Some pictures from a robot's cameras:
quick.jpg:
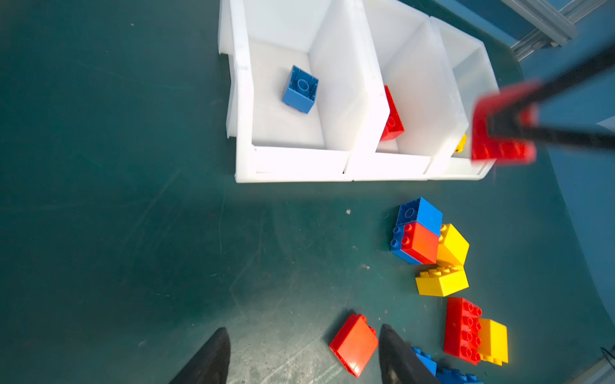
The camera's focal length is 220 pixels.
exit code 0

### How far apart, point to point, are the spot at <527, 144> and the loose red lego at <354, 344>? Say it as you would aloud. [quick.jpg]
Eight inches

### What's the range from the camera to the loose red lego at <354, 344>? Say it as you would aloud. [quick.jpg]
Eight inches

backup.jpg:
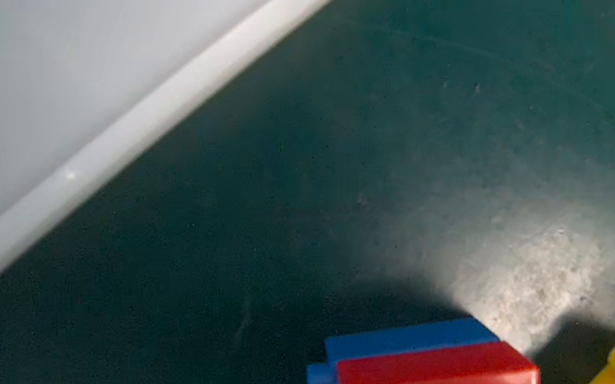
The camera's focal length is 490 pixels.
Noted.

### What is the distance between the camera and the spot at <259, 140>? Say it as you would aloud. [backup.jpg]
Five inches

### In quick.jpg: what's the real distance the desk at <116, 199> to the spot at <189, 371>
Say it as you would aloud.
Six inches

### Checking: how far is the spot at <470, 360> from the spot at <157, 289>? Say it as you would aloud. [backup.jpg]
Three inches

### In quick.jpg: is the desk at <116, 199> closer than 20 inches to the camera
Yes

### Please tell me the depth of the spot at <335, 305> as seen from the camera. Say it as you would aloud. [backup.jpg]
Five inches

